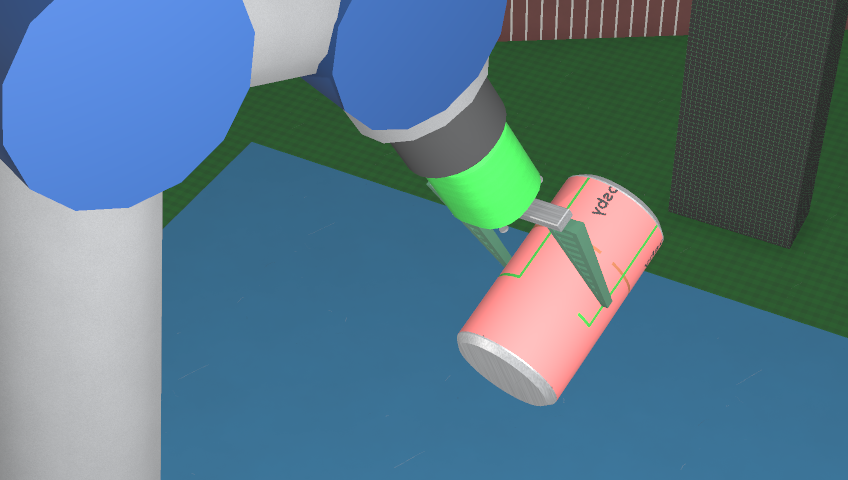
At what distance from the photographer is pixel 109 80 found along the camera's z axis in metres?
0.49

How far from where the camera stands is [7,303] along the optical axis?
1.856 feet

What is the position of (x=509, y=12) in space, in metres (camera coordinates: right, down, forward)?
(0.176, -0.467, 3.051)

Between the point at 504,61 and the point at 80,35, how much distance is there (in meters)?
2.60

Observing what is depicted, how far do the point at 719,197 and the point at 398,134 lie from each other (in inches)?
77.43

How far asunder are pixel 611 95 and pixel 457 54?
2.32 metres

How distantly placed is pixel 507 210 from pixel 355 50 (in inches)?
6.51

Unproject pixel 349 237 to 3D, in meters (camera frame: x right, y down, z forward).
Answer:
(-0.072, -0.002, 1.440)

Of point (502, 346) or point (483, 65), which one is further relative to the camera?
point (502, 346)

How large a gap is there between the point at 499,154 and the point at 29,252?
0.877 ft

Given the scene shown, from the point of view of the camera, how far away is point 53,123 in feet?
1.60

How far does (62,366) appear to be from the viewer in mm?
578

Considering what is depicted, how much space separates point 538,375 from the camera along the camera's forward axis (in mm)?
798

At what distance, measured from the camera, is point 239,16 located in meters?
0.52

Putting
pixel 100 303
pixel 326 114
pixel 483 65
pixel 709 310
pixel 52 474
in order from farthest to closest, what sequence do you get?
pixel 326 114, pixel 709 310, pixel 483 65, pixel 52 474, pixel 100 303

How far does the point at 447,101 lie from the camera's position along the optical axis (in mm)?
677

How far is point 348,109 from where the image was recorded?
0.64 m

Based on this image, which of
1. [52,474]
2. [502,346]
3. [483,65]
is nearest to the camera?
[52,474]

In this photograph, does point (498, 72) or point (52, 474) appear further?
point (498, 72)

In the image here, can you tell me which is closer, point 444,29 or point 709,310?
point 444,29

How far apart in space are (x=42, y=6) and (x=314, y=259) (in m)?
0.96

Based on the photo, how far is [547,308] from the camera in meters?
0.81

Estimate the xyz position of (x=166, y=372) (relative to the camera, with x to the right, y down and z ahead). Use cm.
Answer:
(-22.7, 11.7, 130.9)
